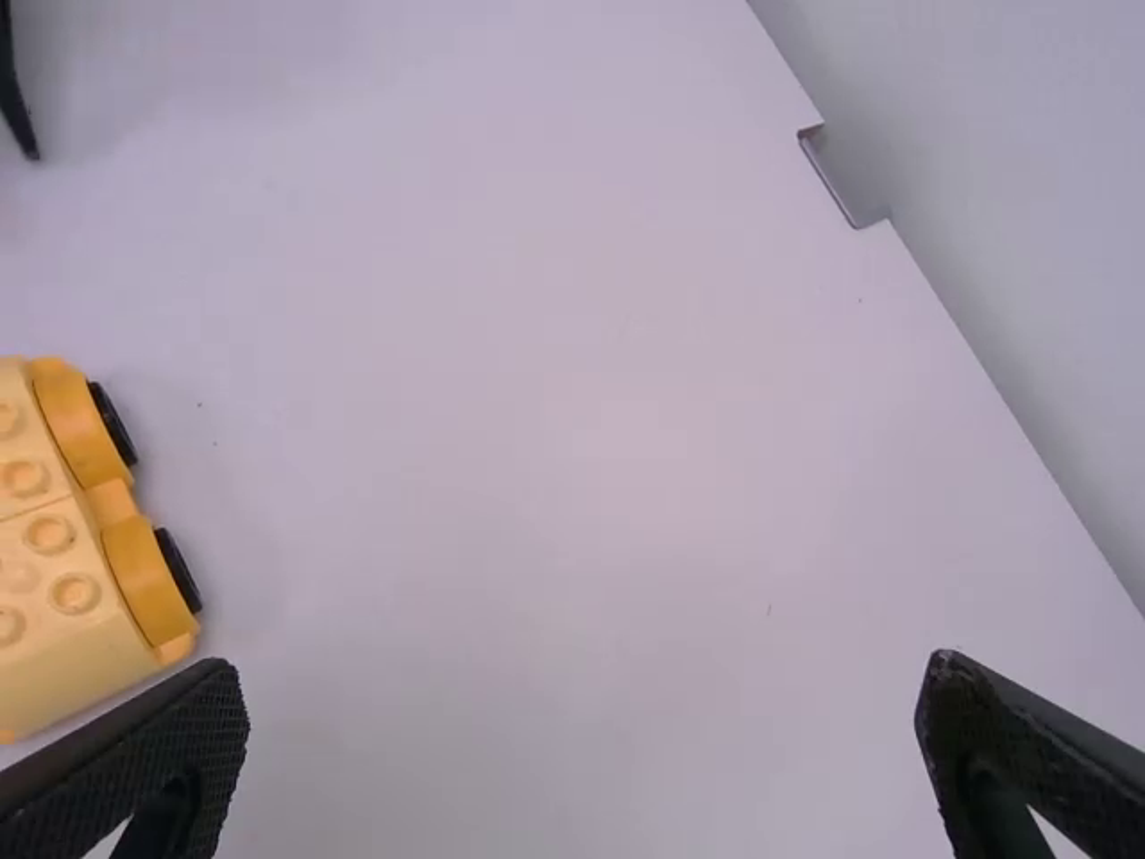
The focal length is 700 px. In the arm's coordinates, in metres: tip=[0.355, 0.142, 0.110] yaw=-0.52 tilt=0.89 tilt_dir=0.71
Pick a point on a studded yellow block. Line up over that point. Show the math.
Studded yellow block: at (93, 618)
Spot straight below the gripper: (406, 702)
Offset right in the picture ~ -0.083 m
Offset up in the picture ~ 0.020 m
Picture right, in the arm's axes = (cos(yaw), sin(yaw)) = (cos(-0.52), sin(-0.52)) = (0.868, -0.497)
Picture up, in the arm's axes = (-sin(yaw), cos(yaw)) = (0.497, 0.868)
Move = offset right * picture right + offset up * picture up = -0.083 * (0.868, -0.497) + 0.020 * (0.497, 0.868) = (-0.062, 0.059) m
Target = tip + move = (0.355, 0.142) + (-0.062, 0.059) = (0.293, 0.201) m
Length of the move = sqrt((-0.062)**2 + 0.059**2) = 0.086 m
Lined up before moving (within 0.02 m)? 0.086 >= 0.02, so no
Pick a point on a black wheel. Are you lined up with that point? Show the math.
Black wheel: at (172, 555)
Spot straight below the gripper: (406, 702)
Offset right in the picture ~ -0.071 m
Offset up in the picture ~ 0.039 m
Picture right, in the arm's axes = (cos(yaw), sin(yaw)) = (cos(-0.52), sin(-0.52)) = (0.868, -0.497)
Picture up, in the arm's axes = (-sin(yaw), cos(yaw)) = (0.497, 0.868)
Move = offset right * picture right + offset up * picture up = -0.071 * (0.868, -0.497) + 0.039 * (0.497, 0.868) = (-0.042, 0.069) m
Target = tip + move = (0.355, 0.142) + (-0.042, 0.069) = (0.313, 0.211) m
Length of the move = sqrt((-0.042)**2 + 0.069**2) = 0.081 m
Lined up (within 0.02 m)? 0.081 >= 0.02, so no
